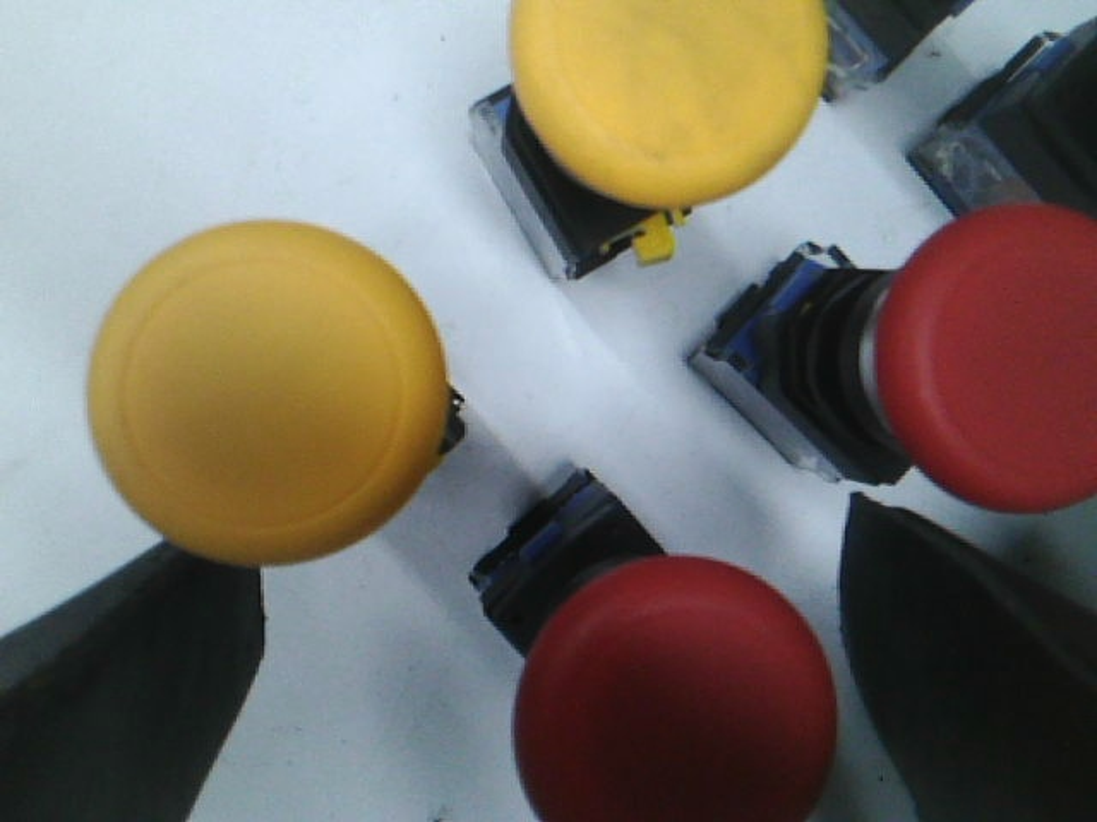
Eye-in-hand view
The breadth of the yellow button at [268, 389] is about 4 cm.
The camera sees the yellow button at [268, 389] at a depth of 9 cm.
